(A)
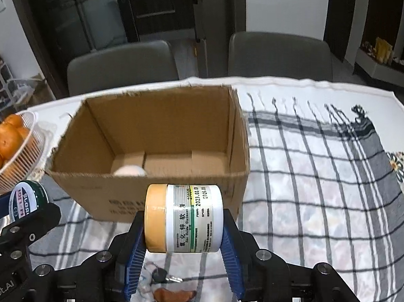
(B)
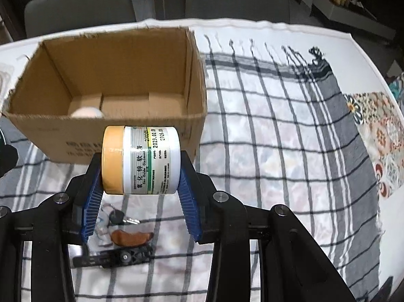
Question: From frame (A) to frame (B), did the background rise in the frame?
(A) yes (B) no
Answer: (A)

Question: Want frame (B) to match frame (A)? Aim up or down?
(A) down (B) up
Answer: (B)

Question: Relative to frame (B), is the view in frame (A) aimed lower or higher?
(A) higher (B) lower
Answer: (A)

